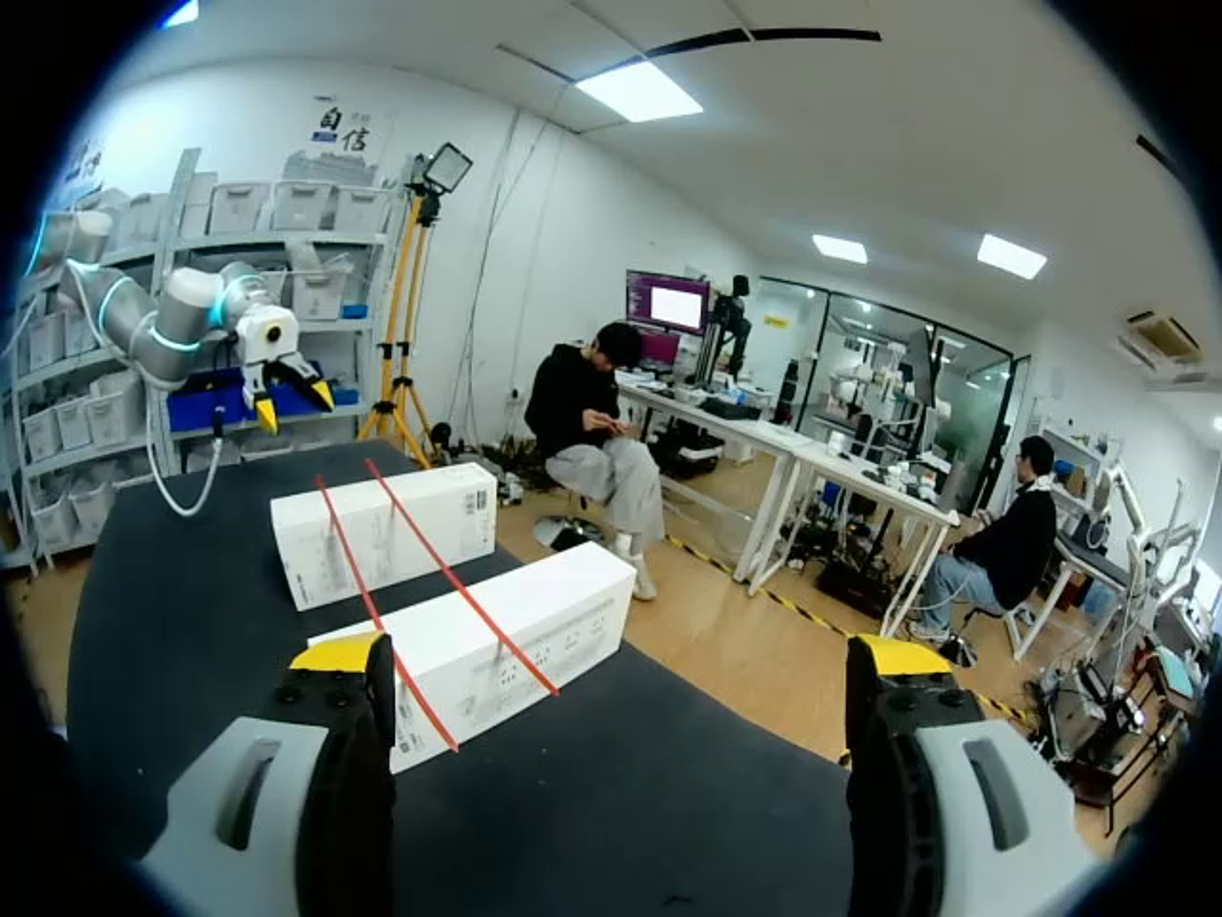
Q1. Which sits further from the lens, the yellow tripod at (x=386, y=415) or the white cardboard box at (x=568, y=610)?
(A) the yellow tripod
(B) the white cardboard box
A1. (A)

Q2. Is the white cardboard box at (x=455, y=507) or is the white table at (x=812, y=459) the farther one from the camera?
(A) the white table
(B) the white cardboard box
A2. (A)

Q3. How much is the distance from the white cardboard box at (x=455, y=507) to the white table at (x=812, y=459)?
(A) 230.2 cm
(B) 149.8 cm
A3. (B)

